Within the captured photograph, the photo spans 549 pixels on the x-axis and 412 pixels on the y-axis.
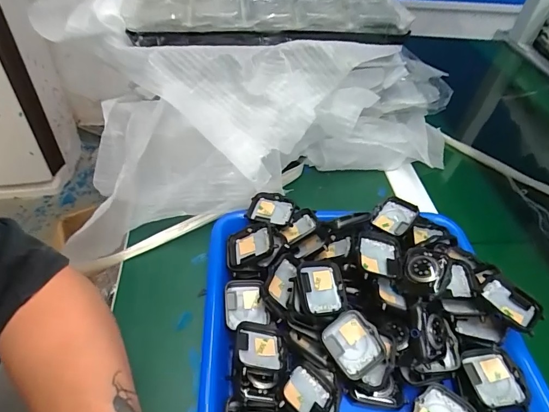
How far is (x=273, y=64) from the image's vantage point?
0.368m

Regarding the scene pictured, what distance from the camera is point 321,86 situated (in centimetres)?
38.7

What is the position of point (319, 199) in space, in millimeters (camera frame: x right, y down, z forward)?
(53, -8, 447)

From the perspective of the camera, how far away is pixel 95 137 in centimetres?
161.2

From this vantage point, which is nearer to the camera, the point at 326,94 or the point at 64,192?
the point at 326,94

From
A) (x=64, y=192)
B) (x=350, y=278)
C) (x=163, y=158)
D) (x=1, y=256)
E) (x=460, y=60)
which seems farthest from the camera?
(x=64, y=192)

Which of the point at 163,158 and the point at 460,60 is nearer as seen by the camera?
the point at 163,158

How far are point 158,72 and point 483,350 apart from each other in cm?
36.8

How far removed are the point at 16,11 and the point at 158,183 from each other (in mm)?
1076

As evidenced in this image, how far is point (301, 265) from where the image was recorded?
0.990 feet

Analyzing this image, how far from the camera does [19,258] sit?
263 mm

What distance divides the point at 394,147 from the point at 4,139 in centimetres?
129.5

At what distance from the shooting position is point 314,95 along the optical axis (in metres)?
0.378

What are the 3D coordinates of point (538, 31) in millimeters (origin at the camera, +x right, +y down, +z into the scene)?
(536, -355, 770)

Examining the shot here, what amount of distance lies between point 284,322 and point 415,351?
0.324 ft

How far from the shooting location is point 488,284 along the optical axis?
0.299 metres

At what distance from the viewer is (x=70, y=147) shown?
1.458 metres

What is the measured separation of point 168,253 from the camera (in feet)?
1.211

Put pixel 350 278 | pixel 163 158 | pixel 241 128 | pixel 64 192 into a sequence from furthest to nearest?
pixel 64 192
pixel 163 158
pixel 241 128
pixel 350 278

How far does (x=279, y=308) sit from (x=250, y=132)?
0.552ft

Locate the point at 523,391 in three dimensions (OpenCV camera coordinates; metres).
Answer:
(0.177, 0.132, 0.268)

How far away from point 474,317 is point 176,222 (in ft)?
0.896

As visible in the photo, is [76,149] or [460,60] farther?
[76,149]
